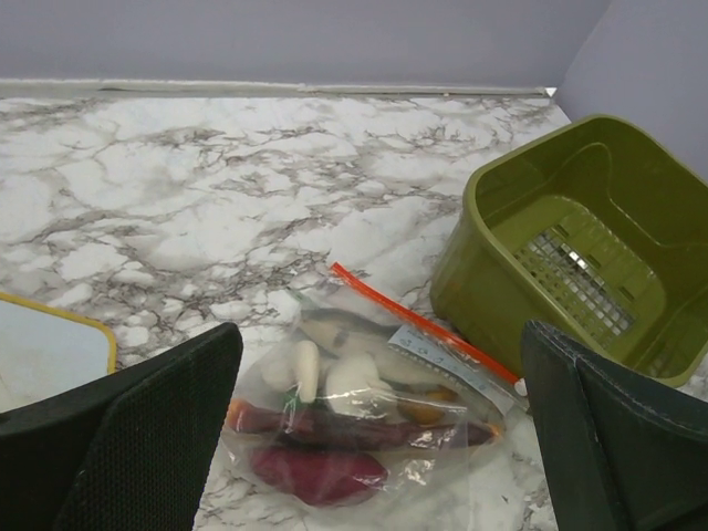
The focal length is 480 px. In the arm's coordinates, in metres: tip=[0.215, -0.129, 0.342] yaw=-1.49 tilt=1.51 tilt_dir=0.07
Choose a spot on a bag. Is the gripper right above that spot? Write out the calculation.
Bag: at (362, 415)
Spot straight below the gripper: (267, 515)
Error right in the image ≈ 0.061 m
Error up in the image ≈ 0.068 m
Image right, in the arm's axes = (cos(yaw), sin(yaw)) = (cos(-1.49), sin(-1.49)) = (0.081, -0.997)
Image up, in the arm's axes = (-sin(yaw), cos(yaw)) = (0.997, 0.081)
Move = error right · image right + error up · image up = 0.061 · (0.081, -0.997) + 0.068 · (0.997, 0.081) = (0.073, -0.055) m
Target = tip + move = (0.215, -0.129) + (0.073, -0.055) = (0.288, -0.184) m
Length of the move = √(0.073² + (-0.055)²) = 0.091 m
Lined up (within 0.02 m)? 0.091 ≥ 0.02, so no
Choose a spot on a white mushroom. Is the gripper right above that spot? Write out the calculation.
White mushroom: at (356, 376)
Spot straight below the gripper: (267, 515)
Error right in the image ≈ 0.055 m
Error up in the image ≈ 0.105 m
Image right, in the arm's axes = (cos(yaw), sin(yaw)) = (cos(-1.49), sin(-1.49)) = (0.081, -0.997)
Image up, in the arm's axes = (-sin(yaw), cos(yaw)) = (0.997, 0.081)
Move = error right · image right + error up · image up = 0.055 · (0.081, -0.997) + 0.105 · (0.997, 0.081) = (0.109, -0.046) m
Target = tip + move = (0.215, -0.129) + (0.109, -0.046) = (0.324, -0.175) m
Length of the move = √(0.109² + (-0.046)²) = 0.118 m
Lined up (within 0.02 m)? 0.118 ≥ 0.02, so no
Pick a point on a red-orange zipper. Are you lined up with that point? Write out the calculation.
Red-orange zipper: at (417, 321)
Spot straight below the gripper: (267, 515)
Error right in the image ≈ 0.131 m
Error up in the image ≈ 0.200 m
Image right, in the arm's axes = (cos(yaw), sin(yaw)) = (cos(-1.49), sin(-1.49)) = (0.081, -0.997)
Image up, in the arm's axes = (-sin(yaw), cos(yaw)) = (0.997, 0.081)
Move = error right · image right + error up · image up = 0.131 · (0.081, -0.997) + 0.200 · (0.997, 0.081) = (0.210, -0.114) m
Target = tip + move = (0.215, -0.129) + (0.210, -0.114) = (0.425, -0.243) m
Length of the move = √(0.210² + (-0.114)²) = 0.239 m
Lined up (within 0.02 m)? 0.239 ≥ 0.02, so no
